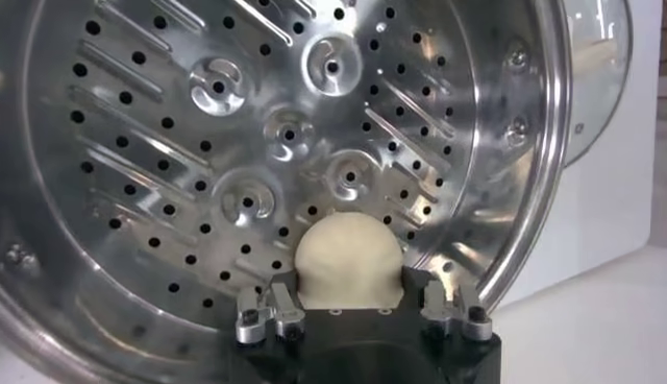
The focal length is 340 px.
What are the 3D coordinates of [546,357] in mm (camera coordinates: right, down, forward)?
(254, 192, 411)

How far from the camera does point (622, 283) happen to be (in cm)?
49.5

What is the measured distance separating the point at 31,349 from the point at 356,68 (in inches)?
8.75

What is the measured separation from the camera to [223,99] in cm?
20.9

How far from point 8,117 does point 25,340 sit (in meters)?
0.111

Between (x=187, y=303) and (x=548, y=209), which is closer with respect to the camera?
(x=548, y=209)

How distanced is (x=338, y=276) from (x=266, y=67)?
0.458 feet

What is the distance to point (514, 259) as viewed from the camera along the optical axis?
0.682 ft

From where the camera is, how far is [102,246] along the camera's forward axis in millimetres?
208

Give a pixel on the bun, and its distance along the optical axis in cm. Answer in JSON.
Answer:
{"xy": [347, 261], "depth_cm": 22.6}

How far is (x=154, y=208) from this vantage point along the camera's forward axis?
0.214m

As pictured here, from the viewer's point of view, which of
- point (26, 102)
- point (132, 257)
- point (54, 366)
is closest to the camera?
point (54, 366)

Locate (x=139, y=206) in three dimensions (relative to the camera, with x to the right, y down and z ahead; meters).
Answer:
(-0.122, 0.005, 0.211)

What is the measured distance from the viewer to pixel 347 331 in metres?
0.149

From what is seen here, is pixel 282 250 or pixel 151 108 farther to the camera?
pixel 282 250

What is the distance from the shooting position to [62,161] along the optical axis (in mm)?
192

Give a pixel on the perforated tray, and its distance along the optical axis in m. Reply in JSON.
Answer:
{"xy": [229, 157], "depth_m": 0.219}

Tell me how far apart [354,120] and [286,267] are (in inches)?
4.47

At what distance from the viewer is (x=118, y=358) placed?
175 millimetres
